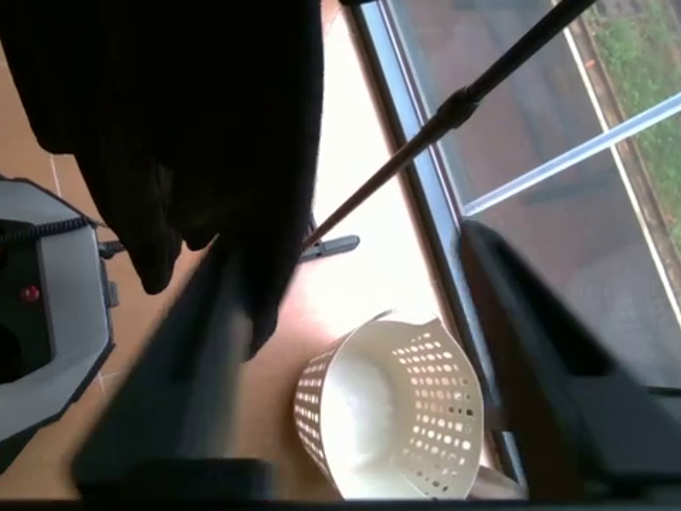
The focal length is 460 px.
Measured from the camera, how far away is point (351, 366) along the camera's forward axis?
122.0cm

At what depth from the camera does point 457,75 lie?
1.33 m

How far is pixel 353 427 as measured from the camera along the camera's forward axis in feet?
3.88

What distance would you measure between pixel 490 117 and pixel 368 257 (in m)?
0.51

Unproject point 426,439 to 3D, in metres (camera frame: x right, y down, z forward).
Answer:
(0.208, 0.448, 1.120)

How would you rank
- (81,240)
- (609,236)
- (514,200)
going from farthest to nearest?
1. (514,200)
2. (609,236)
3. (81,240)

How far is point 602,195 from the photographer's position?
40.16 inches

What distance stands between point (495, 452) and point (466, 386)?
436 mm

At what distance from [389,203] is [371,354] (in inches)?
18.30

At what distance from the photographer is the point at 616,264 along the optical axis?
3.347 ft

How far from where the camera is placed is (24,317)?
79.4 centimetres

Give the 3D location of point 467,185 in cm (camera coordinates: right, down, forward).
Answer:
(37.8, -20.9, 138.2)

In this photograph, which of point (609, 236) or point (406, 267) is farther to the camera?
point (406, 267)

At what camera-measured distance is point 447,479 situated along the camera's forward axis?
0.97m

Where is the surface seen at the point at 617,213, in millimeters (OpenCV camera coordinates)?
(594, -90, 997)

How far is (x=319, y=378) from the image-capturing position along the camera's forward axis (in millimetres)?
921

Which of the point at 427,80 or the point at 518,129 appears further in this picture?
the point at 427,80

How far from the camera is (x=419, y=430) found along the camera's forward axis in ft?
3.79

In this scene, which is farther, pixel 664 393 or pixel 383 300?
pixel 383 300

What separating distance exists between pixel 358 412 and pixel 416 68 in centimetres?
106.3

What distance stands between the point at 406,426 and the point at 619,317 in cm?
56.7

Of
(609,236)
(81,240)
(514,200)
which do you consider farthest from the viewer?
(514,200)

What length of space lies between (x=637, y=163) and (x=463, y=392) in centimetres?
60.4
